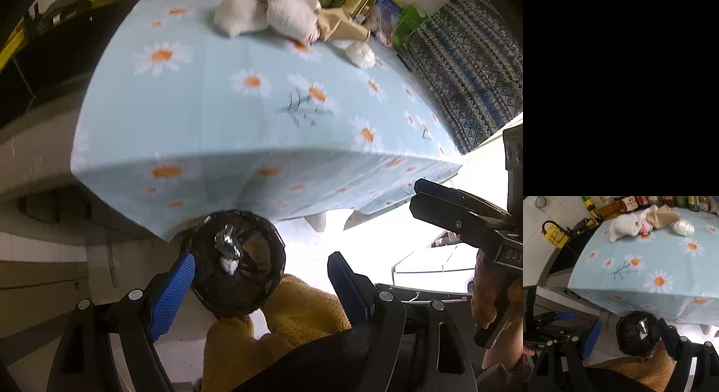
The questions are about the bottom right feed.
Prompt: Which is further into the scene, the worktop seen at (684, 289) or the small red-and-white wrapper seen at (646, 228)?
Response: the small red-and-white wrapper

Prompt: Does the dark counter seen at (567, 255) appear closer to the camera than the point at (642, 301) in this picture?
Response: no

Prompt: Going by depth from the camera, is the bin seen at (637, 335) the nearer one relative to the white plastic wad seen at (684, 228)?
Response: no

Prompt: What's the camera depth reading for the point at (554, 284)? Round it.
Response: 39 cm

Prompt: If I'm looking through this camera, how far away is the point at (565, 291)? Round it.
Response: 46 cm

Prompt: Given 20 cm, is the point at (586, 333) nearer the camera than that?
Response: yes

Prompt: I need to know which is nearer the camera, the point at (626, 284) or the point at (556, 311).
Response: the point at (626, 284)

